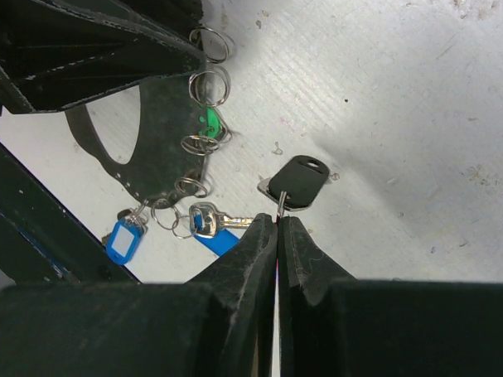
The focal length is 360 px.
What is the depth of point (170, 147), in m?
0.24
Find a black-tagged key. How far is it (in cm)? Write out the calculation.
Location: (300, 178)
Endpoints: (281, 169), (316, 195)
Apparent size = √((316 - 281)² + (195 - 169)²) = 44 px
Physical size ≈ 2.0 cm
Distance from the camera = focal length × physical size / apparent size = 360 × 2.0 / 44 = 16.4 cm
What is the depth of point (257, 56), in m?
0.20
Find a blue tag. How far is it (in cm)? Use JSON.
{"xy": [124, 239], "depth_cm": 28.6}
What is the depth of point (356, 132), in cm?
19.8
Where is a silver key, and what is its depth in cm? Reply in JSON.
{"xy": [217, 219], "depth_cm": 24.9}
